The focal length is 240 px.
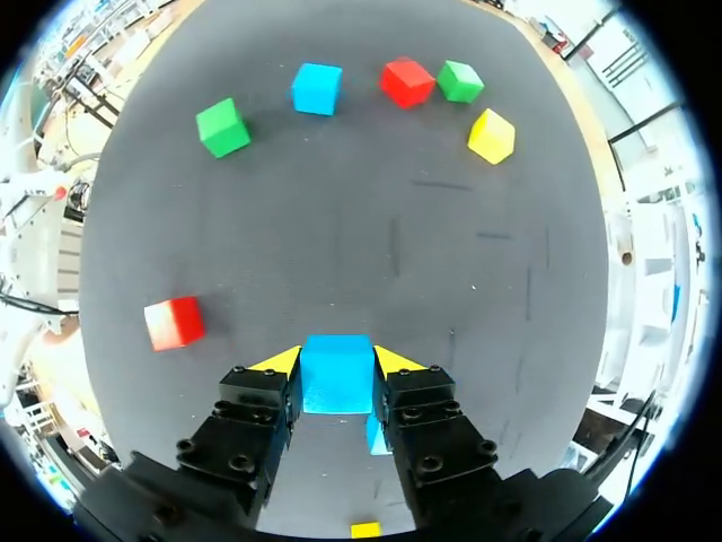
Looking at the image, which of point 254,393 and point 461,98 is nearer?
point 254,393

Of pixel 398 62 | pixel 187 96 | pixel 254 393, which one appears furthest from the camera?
pixel 187 96

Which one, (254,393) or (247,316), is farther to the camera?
(247,316)

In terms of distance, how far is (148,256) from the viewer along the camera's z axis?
0.14 meters

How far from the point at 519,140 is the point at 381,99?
0.14 metres

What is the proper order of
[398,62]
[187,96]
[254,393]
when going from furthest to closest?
[187,96], [398,62], [254,393]

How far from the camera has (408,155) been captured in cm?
15.9

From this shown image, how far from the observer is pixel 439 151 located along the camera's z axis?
16.1 cm

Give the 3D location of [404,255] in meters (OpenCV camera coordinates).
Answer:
(0.038, -0.005, 0.153)

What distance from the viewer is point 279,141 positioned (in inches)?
6.13

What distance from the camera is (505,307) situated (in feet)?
0.51

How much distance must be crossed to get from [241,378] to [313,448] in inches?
4.88

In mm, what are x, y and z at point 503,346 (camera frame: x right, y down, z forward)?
(125, 66, 152)

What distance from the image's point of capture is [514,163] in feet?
0.54

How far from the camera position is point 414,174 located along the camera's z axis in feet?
0.52

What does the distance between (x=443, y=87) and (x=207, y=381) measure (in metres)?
0.32

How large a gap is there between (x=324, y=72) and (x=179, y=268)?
0.588 ft

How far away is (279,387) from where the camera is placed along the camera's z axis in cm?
6.8

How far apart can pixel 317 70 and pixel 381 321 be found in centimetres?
18.6

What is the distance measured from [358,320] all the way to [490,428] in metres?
0.17

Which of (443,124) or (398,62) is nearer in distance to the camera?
(398,62)

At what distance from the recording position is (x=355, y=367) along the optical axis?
0.09 metres

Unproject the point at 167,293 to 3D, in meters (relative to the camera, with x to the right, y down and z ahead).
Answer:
(-0.137, 0.023, 0.144)
